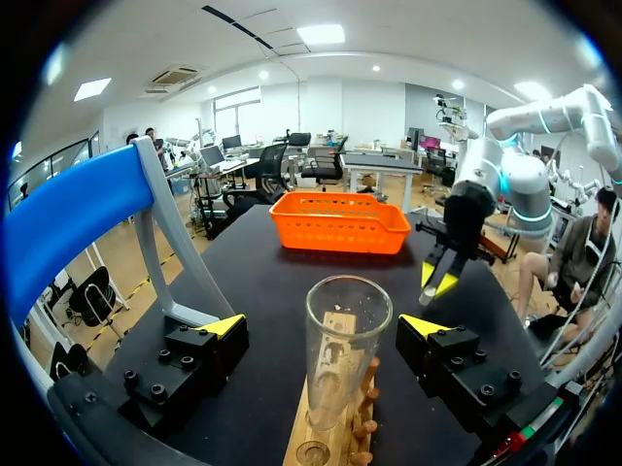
Say the depth of the point at column 204, row 85. Use metres.
Answer: 3.02
Say the depth of the point at column 497, row 240. Use metres.
Answer: 2.04
Say the depth of the point at column 253, row 325. Use metres.
Answer: 0.27
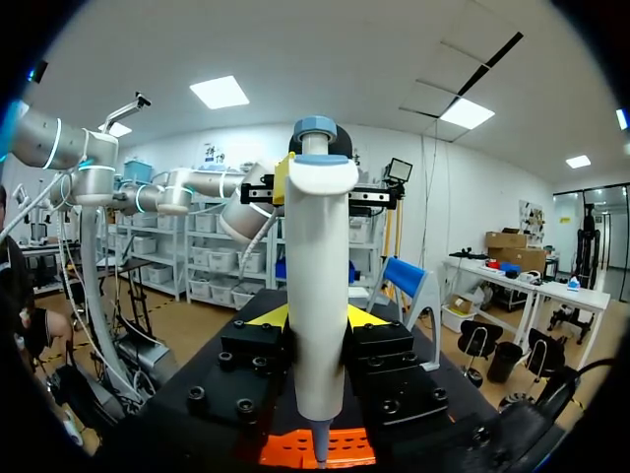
Say the depth of the white pipette at column 317, row 286. Use metres.
Answer: 0.11
Say the depth of the point at column 206, row 137. Use metres.
Answer: 2.78
Say the depth of the point at column 291, row 94. Use metres.
Answer: 2.05
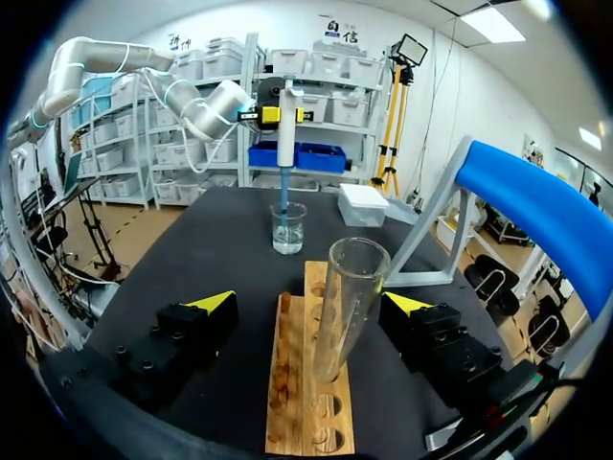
Say the depth of the wooden rack at column 288, row 393. Use metres.
Answer: 0.15
Say the depth of the point at column 448, row 119. Use metres.
Answer: 1.89
Say the depth of the point at column 332, row 361. Use metres.
Answer: 0.10
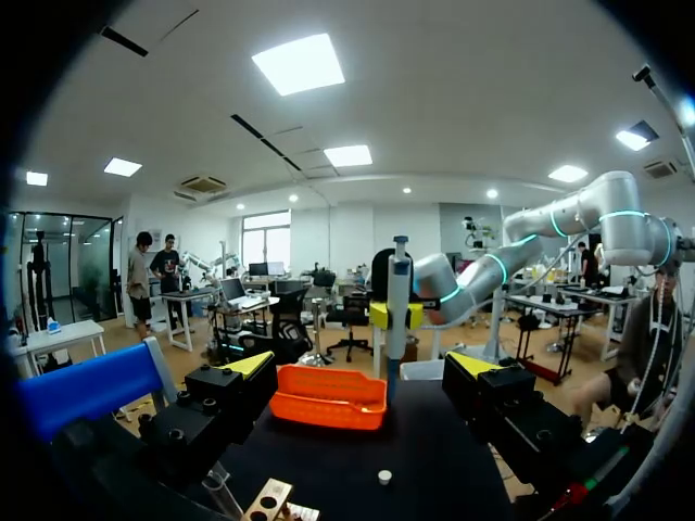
Say the depth of the pipette at column 399, row 296. Use metres.
Answer: 0.26
Say the depth of the point at column 260, row 239. Use metres.
Answer: 5.69
Say the depth of the point at column 373, row 77. Use metres.
Answer: 1.41
